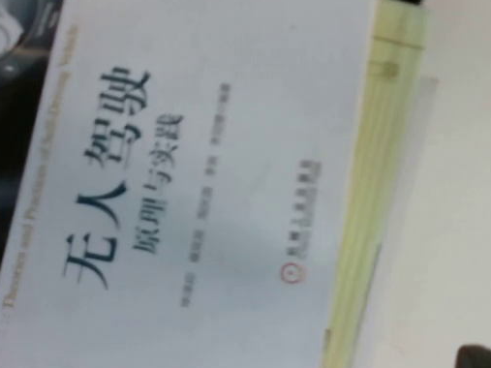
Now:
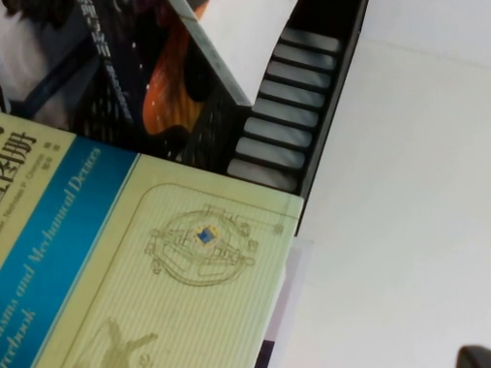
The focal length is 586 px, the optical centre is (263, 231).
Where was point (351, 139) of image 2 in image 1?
out of view
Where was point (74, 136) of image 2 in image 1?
out of view
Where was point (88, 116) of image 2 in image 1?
out of view
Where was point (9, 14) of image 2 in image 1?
out of view
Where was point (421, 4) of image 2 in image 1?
out of view
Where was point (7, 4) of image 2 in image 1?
out of view
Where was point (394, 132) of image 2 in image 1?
out of view
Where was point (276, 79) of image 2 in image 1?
out of view
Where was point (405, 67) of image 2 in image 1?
out of view
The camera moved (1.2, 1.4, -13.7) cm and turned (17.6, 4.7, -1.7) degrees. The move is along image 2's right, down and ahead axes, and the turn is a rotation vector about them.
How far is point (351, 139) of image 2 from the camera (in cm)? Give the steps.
In image 1: out of view, so can't triangulate
Estimated depth: about 52.4 cm
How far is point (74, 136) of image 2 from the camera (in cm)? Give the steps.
In image 1: out of view, so can't triangulate
Estimated depth: about 38.7 cm
